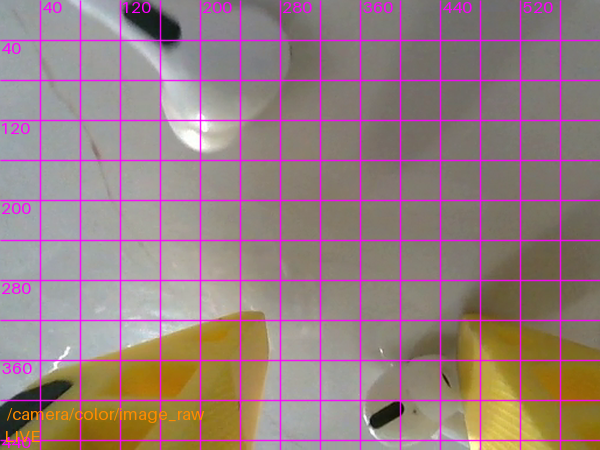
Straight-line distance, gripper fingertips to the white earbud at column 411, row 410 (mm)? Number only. 18
